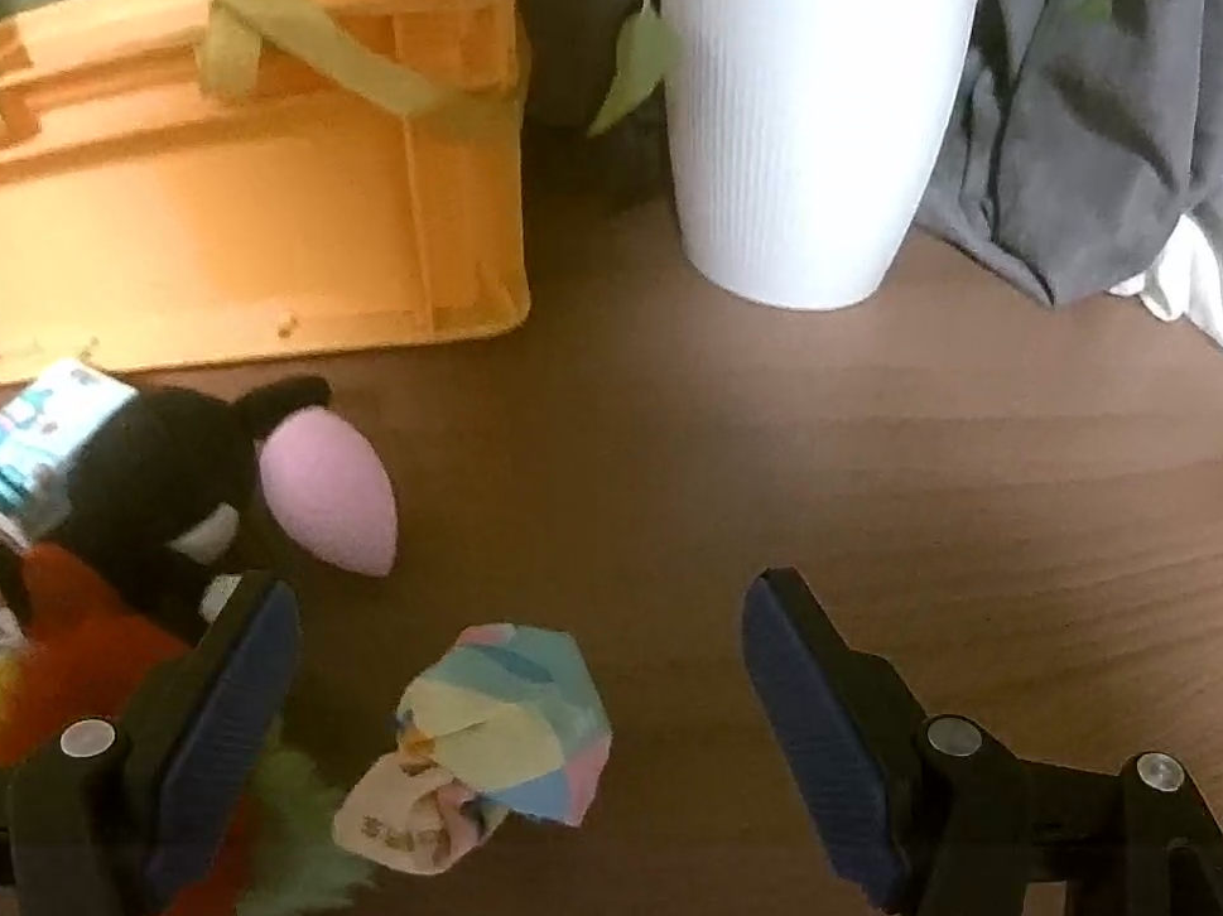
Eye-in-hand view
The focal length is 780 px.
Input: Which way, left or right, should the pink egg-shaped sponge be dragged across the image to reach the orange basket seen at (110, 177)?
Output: left
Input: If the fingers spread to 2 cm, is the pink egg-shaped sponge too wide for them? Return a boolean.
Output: true
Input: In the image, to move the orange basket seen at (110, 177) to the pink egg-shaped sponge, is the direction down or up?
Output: down
